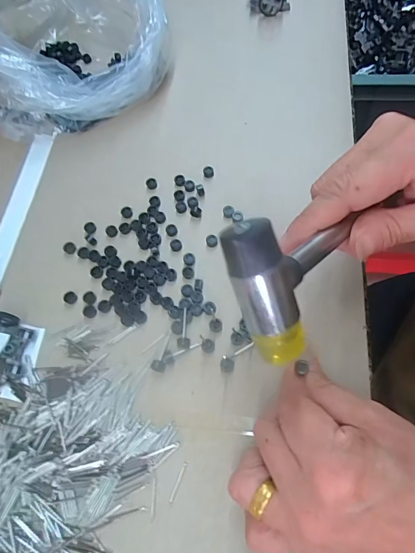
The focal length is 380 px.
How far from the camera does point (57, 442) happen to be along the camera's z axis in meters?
0.251

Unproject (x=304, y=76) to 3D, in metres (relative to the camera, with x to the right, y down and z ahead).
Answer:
(0.100, -0.206, 0.377)

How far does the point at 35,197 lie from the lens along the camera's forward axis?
1.116 ft

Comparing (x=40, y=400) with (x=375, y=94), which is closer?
(x=40, y=400)

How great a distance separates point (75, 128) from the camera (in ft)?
1.194

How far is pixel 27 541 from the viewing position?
0.763ft

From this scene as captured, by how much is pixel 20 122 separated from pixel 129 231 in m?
0.168

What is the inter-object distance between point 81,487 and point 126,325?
0.334 feet

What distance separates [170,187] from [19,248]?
0.131 m

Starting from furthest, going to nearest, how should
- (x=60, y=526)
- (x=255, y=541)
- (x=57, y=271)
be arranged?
(x=57, y=271) > (x=60, y=526) > (x=255, y=541)

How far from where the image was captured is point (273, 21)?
1.334 feet

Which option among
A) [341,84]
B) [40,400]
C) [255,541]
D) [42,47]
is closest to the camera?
[255,541]

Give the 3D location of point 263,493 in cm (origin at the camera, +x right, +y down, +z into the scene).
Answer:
(3.0, 11.1, 19.6)

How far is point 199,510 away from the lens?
0.227 metres

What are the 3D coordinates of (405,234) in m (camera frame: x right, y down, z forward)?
(0.103, -0.022, 0.187)

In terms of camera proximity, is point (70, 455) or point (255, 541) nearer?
point (255, 541)

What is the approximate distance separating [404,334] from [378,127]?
0.164 m

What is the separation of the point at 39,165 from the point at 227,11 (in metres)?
0.276

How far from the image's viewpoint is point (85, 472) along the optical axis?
24.2 centimetres

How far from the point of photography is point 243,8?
42.0 centimetres

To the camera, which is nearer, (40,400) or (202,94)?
(40,400)

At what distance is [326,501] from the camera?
16.3 centimetres

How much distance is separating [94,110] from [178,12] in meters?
0.195
